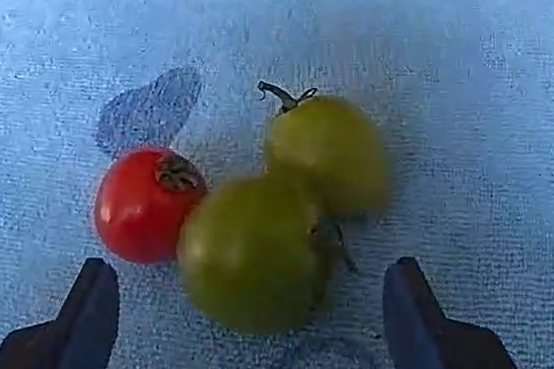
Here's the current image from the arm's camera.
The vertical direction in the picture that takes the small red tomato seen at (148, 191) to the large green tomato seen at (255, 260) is down.
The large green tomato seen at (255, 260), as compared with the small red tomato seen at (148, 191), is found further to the right in the image.
